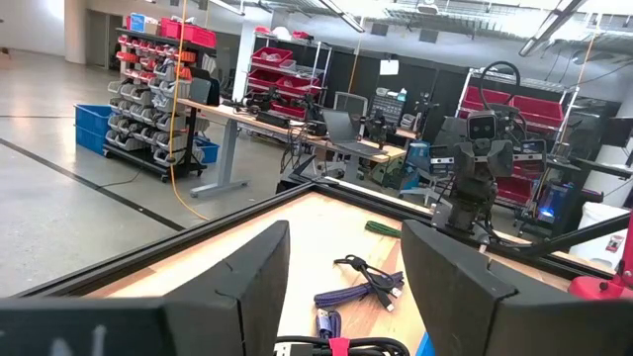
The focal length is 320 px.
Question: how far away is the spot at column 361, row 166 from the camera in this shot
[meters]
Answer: I'd estimate 2.629m.

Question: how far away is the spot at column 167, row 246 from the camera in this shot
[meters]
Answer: I'd estimate 0.431m.

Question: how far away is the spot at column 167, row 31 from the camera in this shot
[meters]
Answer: I'd estimate 2.798m.

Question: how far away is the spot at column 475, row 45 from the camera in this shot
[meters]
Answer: I'd estimate 4.584m.

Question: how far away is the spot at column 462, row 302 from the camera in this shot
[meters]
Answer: I'd estimate 0.070m.

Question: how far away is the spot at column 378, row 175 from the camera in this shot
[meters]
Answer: I'd estimate 2.525m.

